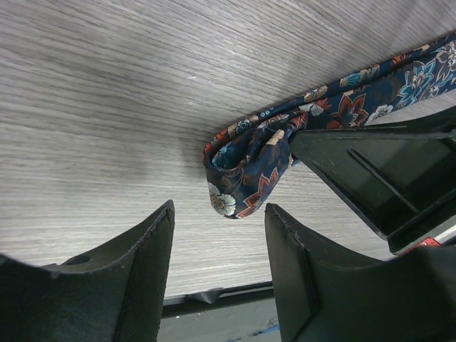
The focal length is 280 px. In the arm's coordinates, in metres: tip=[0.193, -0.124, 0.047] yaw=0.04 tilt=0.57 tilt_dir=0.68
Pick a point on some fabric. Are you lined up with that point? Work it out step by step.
Fabric: at (246, 158)
Going straight down, the gripper lands at: (222, 206)
Error right in the picture: about 0.018 m
Error up in the picture: about 0.021 m
Picture right, in the arm's axes = (cos(yaw), sin(yaw)) = (cos(0.04), sin(0.04)) = (0.999, 0.040)
Picture up, in the arm's axes = (-sin(yaw), cos(yaw)) = (-0.040, 0.999)
Move = error right * picture right + error up * picture up = 0.018 * (0.999, 0.040) + 0.021 * (-0.040, 0.999) = (0.017, 0.022) m
New position = tip + move = (0.193, -0.124) + (0.017, 0.022) = (0.210, -0.102) m
Length of the move = sqrt(0.017^2 + 0.022^2) = 0.028 m
Lined up (within 0.02 m)? 0.028 >= 0.02, so no
